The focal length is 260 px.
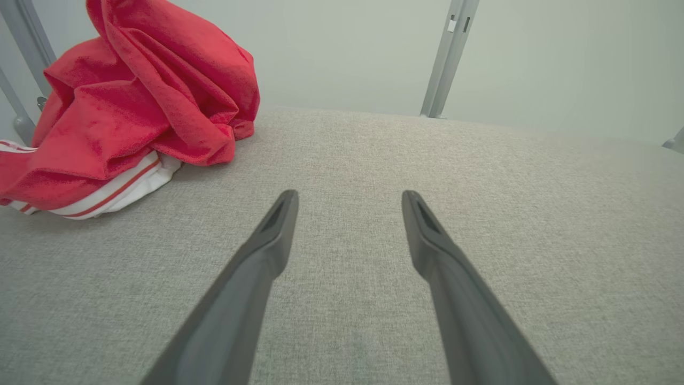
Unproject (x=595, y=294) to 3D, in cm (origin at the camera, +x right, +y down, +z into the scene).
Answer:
(18.4, 7.8, 18.1)

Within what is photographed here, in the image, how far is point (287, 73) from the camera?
59.7 cm

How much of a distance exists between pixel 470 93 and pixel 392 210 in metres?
0.589

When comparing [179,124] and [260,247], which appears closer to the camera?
[260,247]

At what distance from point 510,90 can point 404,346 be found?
0.753 metres

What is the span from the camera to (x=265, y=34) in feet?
1.779

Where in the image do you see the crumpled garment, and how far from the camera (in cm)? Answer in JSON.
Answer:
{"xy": [139, 101], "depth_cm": 19.2}

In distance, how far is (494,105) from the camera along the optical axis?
27.54 inches

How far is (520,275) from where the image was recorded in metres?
0.187

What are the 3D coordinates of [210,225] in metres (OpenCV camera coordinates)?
(-0.098, 0.030, 0.197)

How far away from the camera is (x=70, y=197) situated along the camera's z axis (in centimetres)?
16.7

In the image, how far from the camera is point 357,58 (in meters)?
0.598

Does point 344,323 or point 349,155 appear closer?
point 344,323

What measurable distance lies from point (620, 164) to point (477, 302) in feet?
1.410

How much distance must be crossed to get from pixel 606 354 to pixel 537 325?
44 mm

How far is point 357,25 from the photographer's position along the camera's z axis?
556mm

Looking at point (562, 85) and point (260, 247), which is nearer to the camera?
point (260, 247)

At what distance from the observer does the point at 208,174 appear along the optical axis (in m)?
0.240
